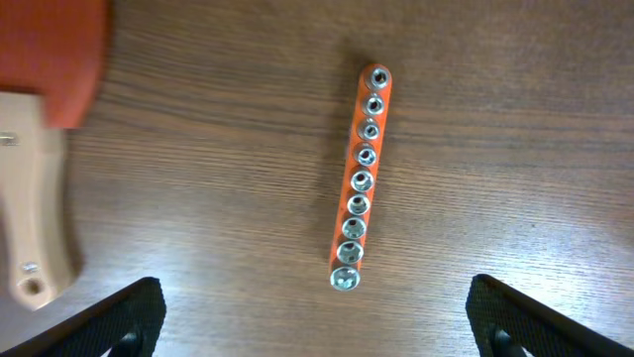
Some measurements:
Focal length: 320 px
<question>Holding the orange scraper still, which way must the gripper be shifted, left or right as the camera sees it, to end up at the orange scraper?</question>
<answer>left</answer>
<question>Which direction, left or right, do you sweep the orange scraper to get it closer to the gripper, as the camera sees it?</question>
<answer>right</answer>
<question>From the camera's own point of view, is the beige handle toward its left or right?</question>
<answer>left</answer>
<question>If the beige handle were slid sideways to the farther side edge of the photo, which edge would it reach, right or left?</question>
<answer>right</answer>
